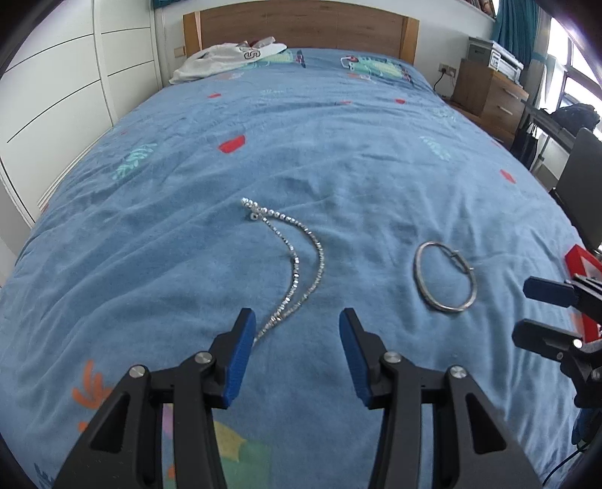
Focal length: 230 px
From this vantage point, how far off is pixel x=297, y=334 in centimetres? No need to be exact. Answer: 14 centimetres
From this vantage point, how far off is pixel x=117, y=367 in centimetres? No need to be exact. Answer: 12 centimetres
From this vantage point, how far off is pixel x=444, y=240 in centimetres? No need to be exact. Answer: 19 centimetres
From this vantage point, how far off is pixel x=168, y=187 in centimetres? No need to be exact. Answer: 23 centimetres
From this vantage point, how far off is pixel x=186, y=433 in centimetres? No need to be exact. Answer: 4 centimetres
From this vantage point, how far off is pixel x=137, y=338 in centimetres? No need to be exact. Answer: 13 centimetres
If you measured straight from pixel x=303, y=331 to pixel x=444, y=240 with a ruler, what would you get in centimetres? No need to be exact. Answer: 16 centimetres
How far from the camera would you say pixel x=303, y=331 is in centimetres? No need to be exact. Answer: 14 centimetres
